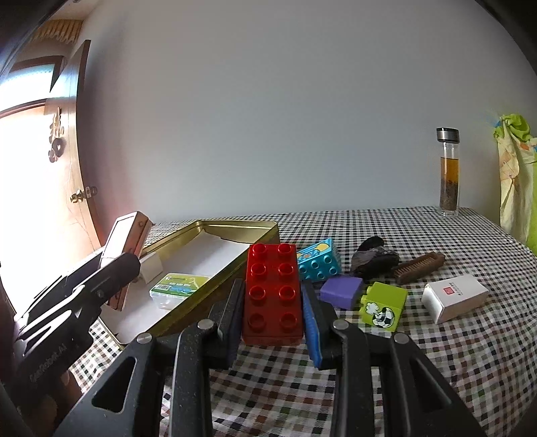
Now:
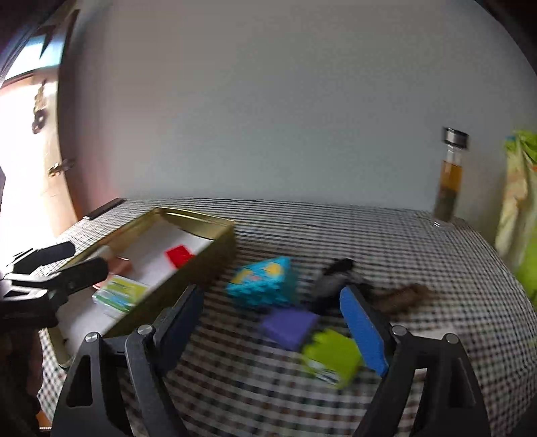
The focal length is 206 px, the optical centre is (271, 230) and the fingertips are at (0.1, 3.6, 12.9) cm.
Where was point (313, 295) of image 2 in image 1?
[353, 268]
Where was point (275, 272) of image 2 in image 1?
[324, 248]
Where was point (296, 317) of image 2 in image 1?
[347, 281]
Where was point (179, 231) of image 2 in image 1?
[220, 240]
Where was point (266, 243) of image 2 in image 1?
[303, 242]
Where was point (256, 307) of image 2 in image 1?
[312, 280]
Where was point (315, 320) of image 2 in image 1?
[362, 282]
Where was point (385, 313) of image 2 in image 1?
[414, 274]
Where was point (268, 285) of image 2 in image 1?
[321, 259]
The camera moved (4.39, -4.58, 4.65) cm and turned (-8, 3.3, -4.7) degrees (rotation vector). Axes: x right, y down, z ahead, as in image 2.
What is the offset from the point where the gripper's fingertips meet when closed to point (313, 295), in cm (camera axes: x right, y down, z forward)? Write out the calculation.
Same point in image 1: (353, 268)
Lens distortion: small
With the camera's turn undone = (353, 268) rotated by (8, -3.3, 4.7) degrees = (336, 244)
Shift in y = 244 - 295 = -51 px
Pixels from centre = 244 - 230 = 14 px
Depth = (focal length · move down - pixels from centre · move ahead) / shift = (206 · (-4.58) - 14 · 4.65) / (-51) = (-943.48 - 65.1) / (-51) = -1008.58 / (-51) = 19.8 cm
Right of the camera ≈ 4.3 cm
Down from the camera ≈ 6.6 cm
From the fingertips = (right, down, depth) - fingertips = (4.3, 6.6, 19.8) - (0.1, 3.6, 12.9) = (4.2, 3.0, 6.9) cm
Between the fingers? no
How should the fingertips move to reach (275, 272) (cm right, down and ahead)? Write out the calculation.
Same point in image 1: (324, 248)
Lens distortion: small
With the camera's turn undone = (324, 248) rotated by (8, -3.3, 4.7) degrees = (311, 223)
Shift in y = 223 - 272 = -49 px
Pixels from centre = 223 - 230 = -7 px
Depth = (focal length · move down - pixels from centre · move ahead) / shift = (206 · (-4.58) - (-7) · 4.65) / (-49) = (-943.48 - (-32.55)) / (-49) = -910.93 / (-49) = 18.6 cm
Right of the camera = (x - centre x) · depth / focal length = (275 - 271) · 18.6 / 206 = 0.4 cm
Down from the camera = (y - centre y) · depth / focal length = (272 - 230) · 18.6 / 206 = 3.8 cm
From the fingertips = (right, down, depth) - fingertips = (0.4, 3.8, 18.6) - (0.1, 3.6, 12.9) = (0.3, 0.2, 5.7) cm
Between the fingers? no
